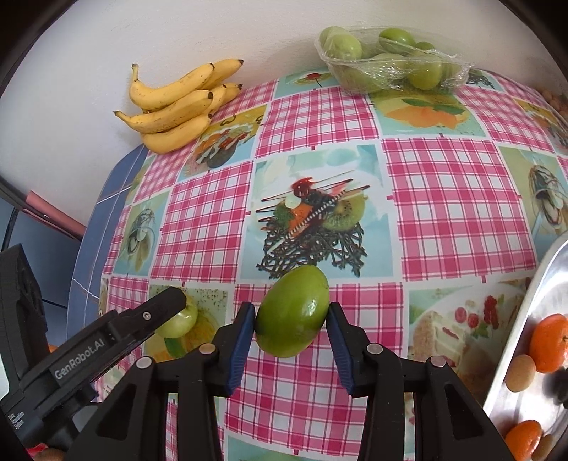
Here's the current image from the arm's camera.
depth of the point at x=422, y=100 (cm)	16.2
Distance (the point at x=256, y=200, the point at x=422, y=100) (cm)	21.3
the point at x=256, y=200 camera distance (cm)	19.0
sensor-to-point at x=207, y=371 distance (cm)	6.8
